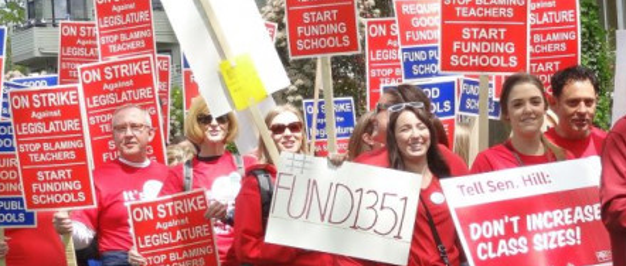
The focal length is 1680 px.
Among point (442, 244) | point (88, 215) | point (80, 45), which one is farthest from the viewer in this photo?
point (80, 45)

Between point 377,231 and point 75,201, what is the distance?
2342 mm

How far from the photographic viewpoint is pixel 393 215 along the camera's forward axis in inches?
314

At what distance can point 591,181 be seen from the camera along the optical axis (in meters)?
7.85

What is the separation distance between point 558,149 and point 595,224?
456 mm

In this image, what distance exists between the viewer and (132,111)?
33.0 ft

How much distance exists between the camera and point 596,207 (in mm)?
7830

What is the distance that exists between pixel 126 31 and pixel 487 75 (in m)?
4.97

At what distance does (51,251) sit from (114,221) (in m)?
0.42

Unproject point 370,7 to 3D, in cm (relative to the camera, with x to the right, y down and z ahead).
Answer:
(105, -228, 3056)

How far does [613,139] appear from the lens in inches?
262

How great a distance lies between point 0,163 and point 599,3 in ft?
103

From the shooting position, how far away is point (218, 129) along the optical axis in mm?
9986

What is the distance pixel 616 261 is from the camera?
261 inches

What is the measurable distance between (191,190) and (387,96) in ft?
4.15

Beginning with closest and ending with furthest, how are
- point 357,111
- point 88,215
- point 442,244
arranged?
point 442,244
point 88,215
point 357,111

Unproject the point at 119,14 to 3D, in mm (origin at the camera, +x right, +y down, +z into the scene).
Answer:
(-1545, -946, 13524)

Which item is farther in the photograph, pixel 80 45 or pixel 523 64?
pixel 80 45

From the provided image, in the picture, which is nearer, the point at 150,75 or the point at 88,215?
the point at 88,215

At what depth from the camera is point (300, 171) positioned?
846 cm

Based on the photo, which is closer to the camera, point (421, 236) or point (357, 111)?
point (421, 236)

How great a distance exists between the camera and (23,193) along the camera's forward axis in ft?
31.9

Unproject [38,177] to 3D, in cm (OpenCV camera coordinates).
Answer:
(-158, 26, 975)
